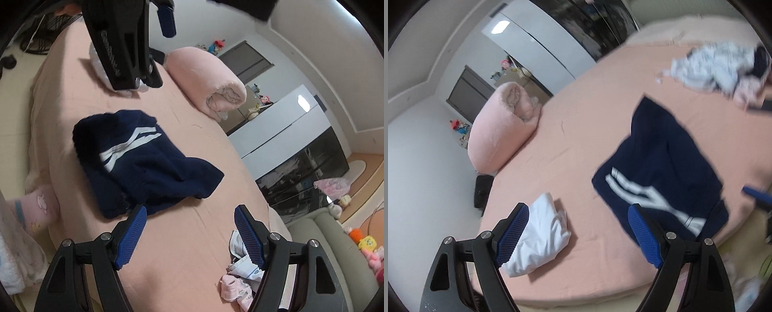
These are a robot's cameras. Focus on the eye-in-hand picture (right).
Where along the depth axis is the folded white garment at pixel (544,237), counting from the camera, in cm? 26.7
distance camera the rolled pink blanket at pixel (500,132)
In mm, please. 806
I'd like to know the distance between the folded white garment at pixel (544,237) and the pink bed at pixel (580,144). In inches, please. 12.2
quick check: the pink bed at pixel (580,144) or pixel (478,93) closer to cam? pink bed at pixel (580,144)
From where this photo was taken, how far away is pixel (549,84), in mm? 1780
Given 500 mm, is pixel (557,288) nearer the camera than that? Yes.
